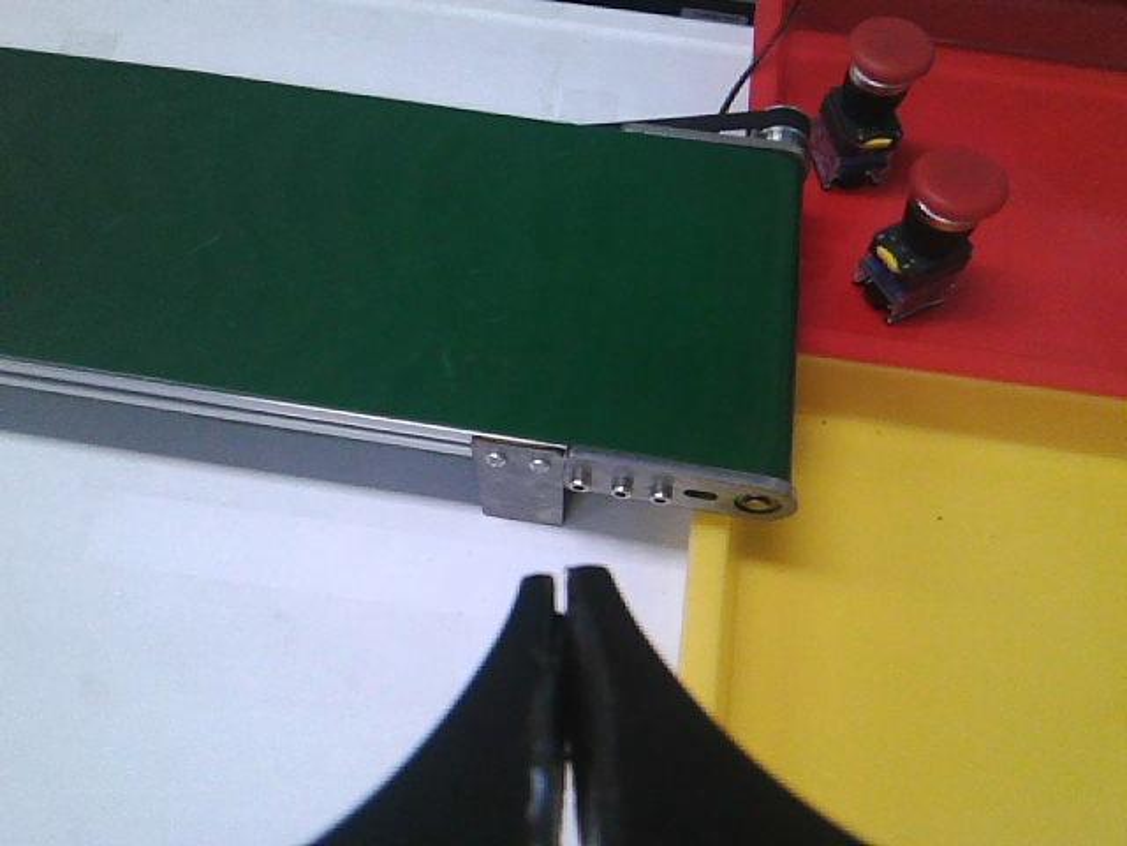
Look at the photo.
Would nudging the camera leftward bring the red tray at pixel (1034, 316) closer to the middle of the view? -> No.
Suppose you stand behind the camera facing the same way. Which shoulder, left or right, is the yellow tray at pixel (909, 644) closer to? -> Right.
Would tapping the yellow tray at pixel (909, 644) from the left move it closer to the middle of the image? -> No.
